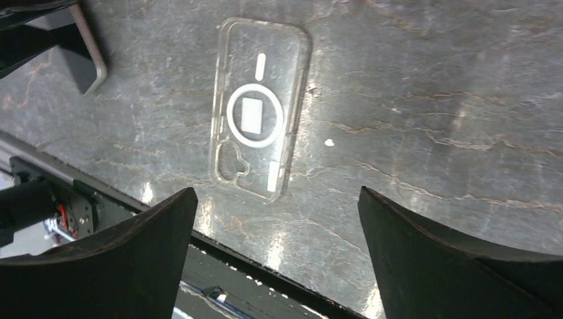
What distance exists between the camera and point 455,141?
0.631 ft

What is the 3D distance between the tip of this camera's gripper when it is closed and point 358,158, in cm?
10.0

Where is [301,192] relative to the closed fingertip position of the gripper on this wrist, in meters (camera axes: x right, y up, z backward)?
(0.021, -0.011, -0.107)

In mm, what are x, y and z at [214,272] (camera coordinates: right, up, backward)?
(-79, -134, -339)

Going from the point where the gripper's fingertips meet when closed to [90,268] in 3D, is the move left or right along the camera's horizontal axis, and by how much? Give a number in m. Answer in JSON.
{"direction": "left", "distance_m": 0.041}

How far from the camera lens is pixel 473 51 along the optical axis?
0.174 meters

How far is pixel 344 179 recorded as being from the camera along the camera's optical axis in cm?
23.5

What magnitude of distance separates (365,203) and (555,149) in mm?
134

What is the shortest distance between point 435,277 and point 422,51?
0.525 ft

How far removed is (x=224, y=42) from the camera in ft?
0.804

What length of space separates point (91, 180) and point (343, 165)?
360mm

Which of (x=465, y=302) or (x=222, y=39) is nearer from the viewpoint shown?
(x=465, y=302)

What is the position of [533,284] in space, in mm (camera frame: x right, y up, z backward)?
(44, -21, -49)

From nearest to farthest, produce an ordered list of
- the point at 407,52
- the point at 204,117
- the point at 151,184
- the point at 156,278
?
the point at 156,278 → the point at 407,52 → the point at 204,117 → the point at 151,184

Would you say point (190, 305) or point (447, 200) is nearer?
point (447, 200)

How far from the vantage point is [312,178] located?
0.247 metres

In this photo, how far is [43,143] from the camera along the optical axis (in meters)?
0.424

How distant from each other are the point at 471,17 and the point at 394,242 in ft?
0.503

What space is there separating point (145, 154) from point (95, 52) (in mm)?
120

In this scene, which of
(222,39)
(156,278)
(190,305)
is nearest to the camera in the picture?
(156,278)

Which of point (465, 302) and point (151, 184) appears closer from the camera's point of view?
point (465, 302)

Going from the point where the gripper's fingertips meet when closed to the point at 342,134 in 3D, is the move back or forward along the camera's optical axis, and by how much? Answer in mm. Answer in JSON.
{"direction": "forward", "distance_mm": 75}

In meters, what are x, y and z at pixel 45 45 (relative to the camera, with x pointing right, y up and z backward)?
(-0.255, 0.125, -0.308)

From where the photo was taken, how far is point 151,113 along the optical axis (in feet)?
1.008

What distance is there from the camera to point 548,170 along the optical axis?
175 mm

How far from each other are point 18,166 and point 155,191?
0.980 ft

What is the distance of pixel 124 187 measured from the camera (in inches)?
14.52
